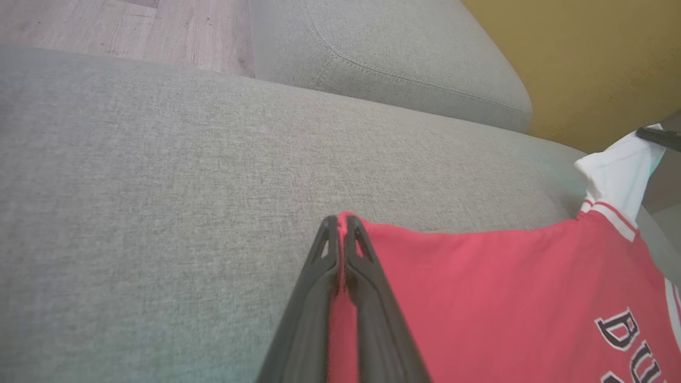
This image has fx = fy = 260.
Input: distance camera the spot at (409,136)
Reply in plain English.
Output: I'd estimate 9.4 inches.
Input: distance camera the spot at (603,93)
Reply in plain English.
Output: I'd estimate 20.3 inches.
Input: distance camera the spot at (140,150)
Reply in plain English.
Output: I'd estimate 5.3 inches.
